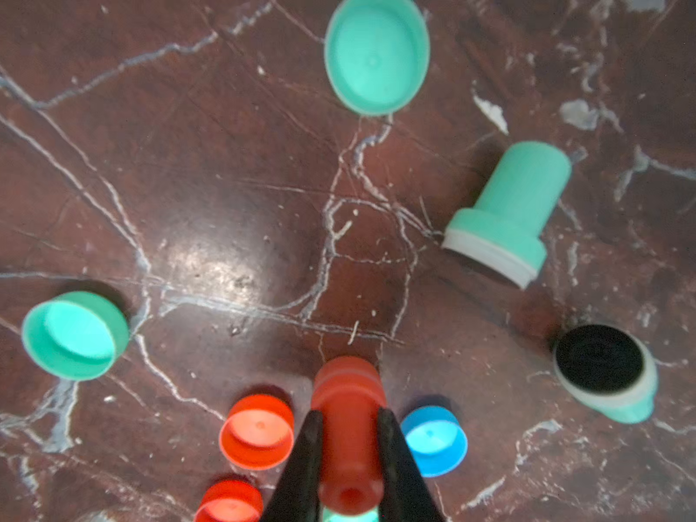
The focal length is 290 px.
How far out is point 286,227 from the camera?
0.093m

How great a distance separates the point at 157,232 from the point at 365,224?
0.065 metres

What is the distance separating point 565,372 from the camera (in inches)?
4.02

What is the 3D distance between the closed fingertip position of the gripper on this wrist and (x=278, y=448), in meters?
0.040

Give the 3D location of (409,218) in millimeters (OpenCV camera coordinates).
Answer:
(20, -13, 95)

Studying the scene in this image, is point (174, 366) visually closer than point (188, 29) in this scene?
No

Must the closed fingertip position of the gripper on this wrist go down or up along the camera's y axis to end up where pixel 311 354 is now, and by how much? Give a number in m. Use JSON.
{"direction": "up", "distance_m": 0.017}

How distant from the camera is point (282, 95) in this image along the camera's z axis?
0.268ft

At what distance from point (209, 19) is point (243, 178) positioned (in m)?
0.038

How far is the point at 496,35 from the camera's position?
0.081 metres

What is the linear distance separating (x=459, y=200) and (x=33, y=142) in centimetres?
12.5

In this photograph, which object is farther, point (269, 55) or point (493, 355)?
point (493, 355)

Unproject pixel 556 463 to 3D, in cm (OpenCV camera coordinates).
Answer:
(9.5, 8.6, 13.4)

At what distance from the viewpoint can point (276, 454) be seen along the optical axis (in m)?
0.115

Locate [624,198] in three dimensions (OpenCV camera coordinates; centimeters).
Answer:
(9.3, -2.0, 9.8)

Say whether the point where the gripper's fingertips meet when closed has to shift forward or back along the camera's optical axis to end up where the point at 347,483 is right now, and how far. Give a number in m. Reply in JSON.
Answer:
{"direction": "back", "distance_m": 0.022}

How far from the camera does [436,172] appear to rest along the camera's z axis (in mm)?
91

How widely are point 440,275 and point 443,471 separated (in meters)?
0.078

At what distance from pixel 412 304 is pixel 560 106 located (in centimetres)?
7.3

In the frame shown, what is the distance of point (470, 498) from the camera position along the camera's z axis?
0.137 metres

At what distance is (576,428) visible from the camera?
12.9cm

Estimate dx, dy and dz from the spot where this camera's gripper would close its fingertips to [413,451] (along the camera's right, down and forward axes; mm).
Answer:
(27, 25, 27)

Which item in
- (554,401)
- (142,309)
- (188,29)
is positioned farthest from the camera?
(554,401)

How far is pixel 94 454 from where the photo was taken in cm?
11.5

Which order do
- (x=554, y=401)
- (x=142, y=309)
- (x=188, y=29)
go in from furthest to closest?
(x=554, y=401)
(x=142, y=309)
(x=188, y=29)

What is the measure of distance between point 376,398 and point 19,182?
0.122 meters
